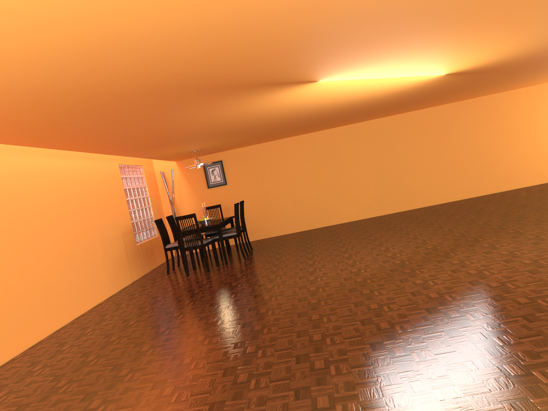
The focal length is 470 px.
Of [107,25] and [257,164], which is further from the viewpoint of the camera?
[257,164]

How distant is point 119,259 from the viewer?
254 inches

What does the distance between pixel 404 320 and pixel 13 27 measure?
99.4 inches

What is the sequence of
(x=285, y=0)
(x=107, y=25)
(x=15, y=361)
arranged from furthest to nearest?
(x=15, y=361)
(x=285, y=0)
(x=107, y=25)

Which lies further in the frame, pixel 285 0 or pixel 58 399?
pixel 58 399

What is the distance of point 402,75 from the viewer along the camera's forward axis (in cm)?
436

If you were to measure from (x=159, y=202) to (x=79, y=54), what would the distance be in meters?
6.78

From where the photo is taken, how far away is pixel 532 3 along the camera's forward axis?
276 cm

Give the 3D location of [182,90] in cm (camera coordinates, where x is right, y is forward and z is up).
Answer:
(-60, 313, 76)

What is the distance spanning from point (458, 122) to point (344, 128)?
200cm

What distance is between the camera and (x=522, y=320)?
8.39ft

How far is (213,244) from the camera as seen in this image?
6.60m

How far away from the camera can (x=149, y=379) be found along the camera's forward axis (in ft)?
9.27

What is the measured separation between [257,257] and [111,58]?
474 centimetres

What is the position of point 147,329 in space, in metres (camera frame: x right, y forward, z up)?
(-1.05, 3.97, -1.04)

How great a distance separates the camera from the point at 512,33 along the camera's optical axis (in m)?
3.49

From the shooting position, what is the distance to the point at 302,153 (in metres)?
8.58

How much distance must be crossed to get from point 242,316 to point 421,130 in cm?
588

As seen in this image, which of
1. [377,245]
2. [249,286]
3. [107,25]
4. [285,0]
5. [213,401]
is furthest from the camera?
[377,245]

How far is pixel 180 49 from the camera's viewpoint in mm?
2275

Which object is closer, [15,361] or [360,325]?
[360,325]

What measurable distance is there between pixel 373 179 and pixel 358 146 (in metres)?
0.65

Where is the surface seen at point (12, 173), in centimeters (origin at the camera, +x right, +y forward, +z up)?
(-246, 446, 30)
